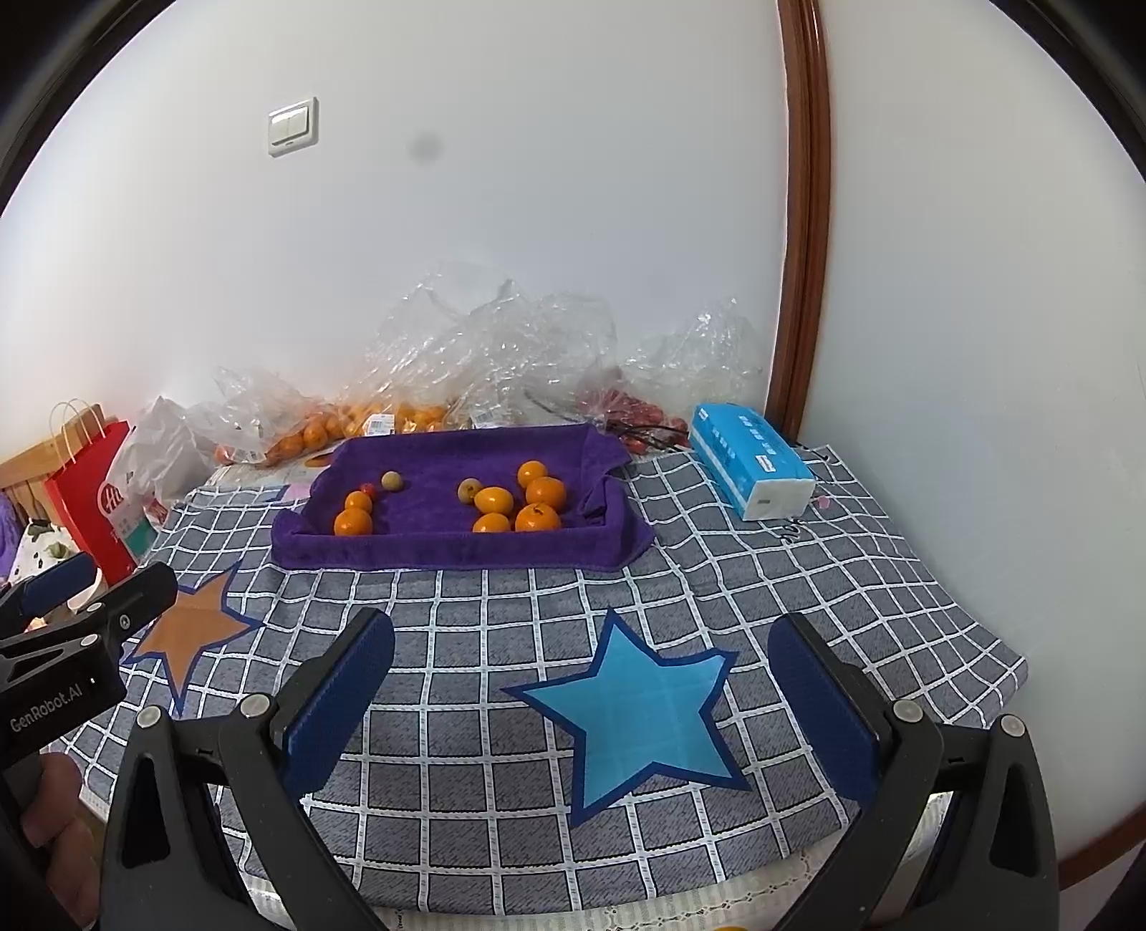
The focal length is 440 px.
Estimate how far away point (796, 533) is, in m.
0.417
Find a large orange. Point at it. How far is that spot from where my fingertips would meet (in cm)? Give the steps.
Where the fingertips would meet: pixel (585, 609), depth ≈ 12.9 cm
Large orange: pixel (535, 515), depth ≈ 39.6 cm
Ahead = object depth − fingertip depth = 39.6 − 12.9 = 26.7 cm
Right of the fingertips ≈ -4.3 cm
Down from the fingertips ≈ -1.2 cm
Total distance = √(ahead² + right² + down²) = √(26.7² + (-4.3)² + (-1.2)²) = 27.1 cm
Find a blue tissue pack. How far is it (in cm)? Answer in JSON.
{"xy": [758, 473], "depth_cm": 41.4}
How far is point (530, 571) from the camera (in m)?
0.390
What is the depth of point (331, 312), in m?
0.568
